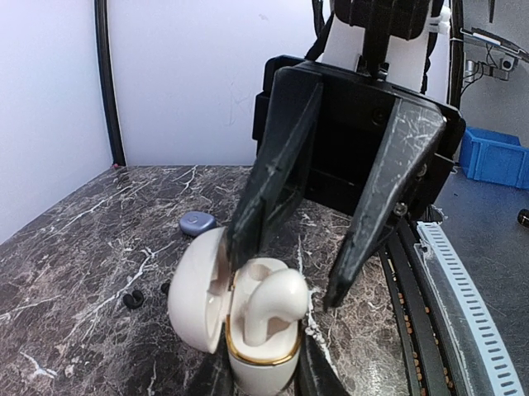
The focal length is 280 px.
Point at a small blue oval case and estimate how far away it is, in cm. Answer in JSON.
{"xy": [195, 223], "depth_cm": 43.7}
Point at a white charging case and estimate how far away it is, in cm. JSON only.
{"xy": [202, 303], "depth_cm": 6.8}
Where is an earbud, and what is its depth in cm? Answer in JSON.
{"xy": [279, 297], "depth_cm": 6.9}
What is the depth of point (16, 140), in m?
0.47
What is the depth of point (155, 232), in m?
0.46
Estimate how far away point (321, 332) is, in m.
0.27
